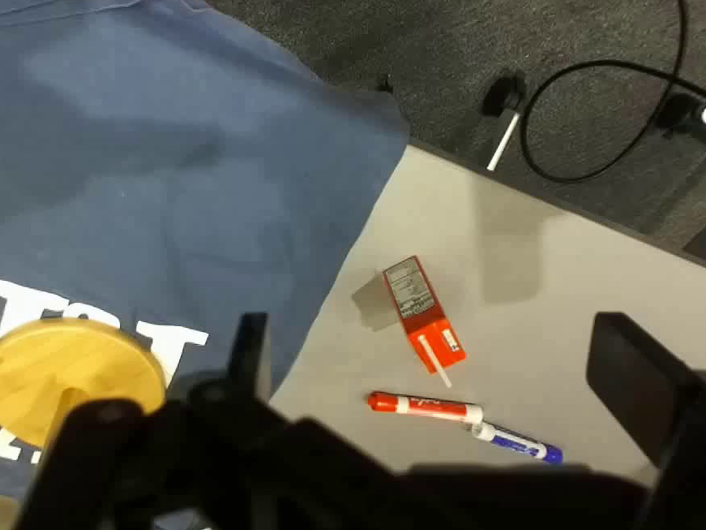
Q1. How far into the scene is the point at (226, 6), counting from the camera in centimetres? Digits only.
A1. 103.5

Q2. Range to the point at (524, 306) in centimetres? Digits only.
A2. 56.1

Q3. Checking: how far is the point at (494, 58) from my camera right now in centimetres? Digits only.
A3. 115.1

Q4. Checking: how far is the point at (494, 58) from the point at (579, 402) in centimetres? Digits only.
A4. 74.0

